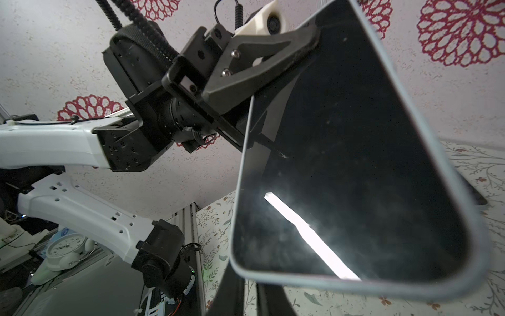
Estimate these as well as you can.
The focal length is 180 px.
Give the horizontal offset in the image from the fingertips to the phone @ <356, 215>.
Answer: right: 3.0 centimetres
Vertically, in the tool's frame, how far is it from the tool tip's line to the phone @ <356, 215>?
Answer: up: 5.1 centimetres
